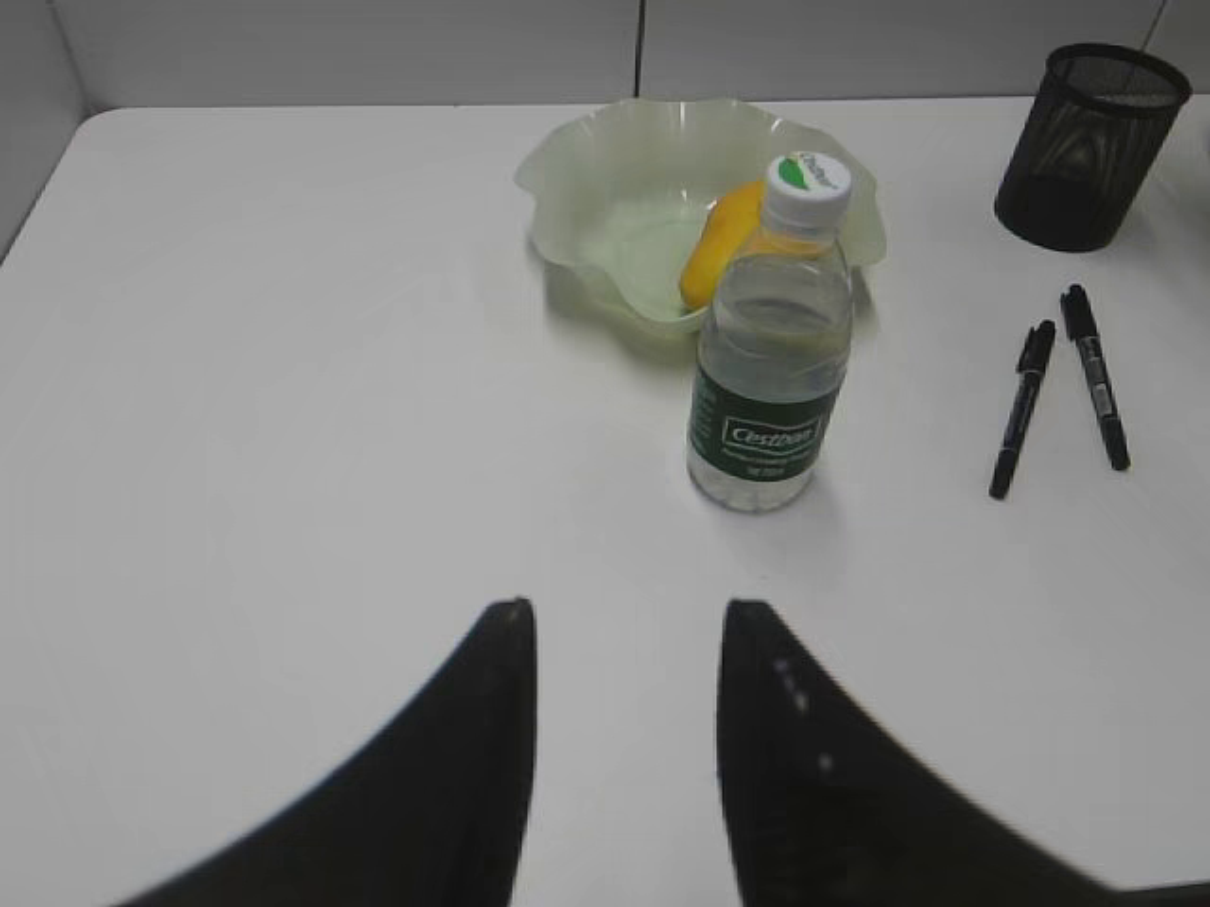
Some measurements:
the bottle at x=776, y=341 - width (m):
0.058
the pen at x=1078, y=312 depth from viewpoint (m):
0.546
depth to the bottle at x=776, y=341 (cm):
36.6
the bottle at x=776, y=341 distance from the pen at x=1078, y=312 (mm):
277
